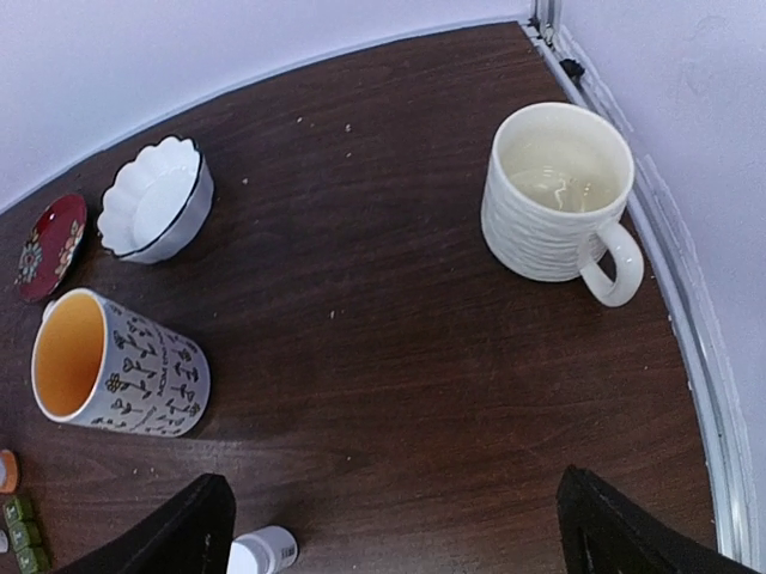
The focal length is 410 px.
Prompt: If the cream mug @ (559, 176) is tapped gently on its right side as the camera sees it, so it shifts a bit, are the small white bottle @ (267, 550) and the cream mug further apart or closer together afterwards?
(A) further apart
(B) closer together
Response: B

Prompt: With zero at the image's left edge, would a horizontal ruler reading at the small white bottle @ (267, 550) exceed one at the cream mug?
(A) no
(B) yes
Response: A

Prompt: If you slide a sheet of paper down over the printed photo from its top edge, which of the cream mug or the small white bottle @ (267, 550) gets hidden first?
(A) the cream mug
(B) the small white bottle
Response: A

